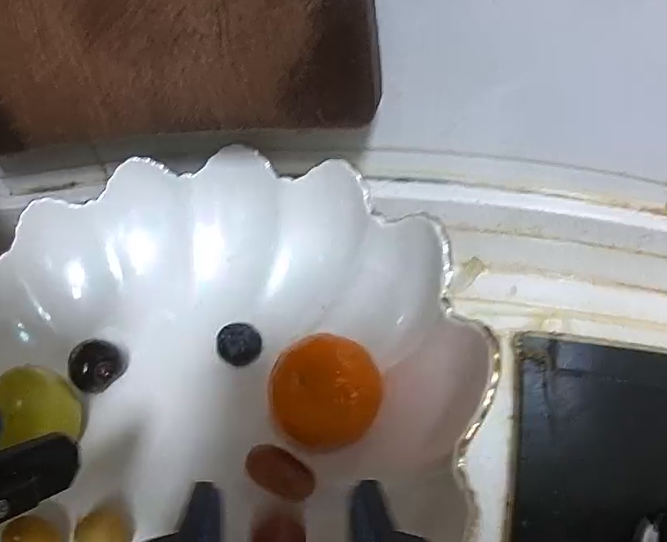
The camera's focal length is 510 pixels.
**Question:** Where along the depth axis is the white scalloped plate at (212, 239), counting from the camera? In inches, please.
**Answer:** approximately 10.7 in

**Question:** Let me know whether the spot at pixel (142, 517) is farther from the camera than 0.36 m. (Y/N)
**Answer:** N

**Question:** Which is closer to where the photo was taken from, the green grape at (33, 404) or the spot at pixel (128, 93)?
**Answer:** the green grape at (33, 404)

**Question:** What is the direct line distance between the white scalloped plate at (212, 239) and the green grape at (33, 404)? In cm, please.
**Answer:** approximately 12.9 cm

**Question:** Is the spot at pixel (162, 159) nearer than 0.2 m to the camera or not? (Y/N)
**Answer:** N

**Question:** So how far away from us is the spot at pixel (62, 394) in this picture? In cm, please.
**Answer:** approximately 19.7 cm

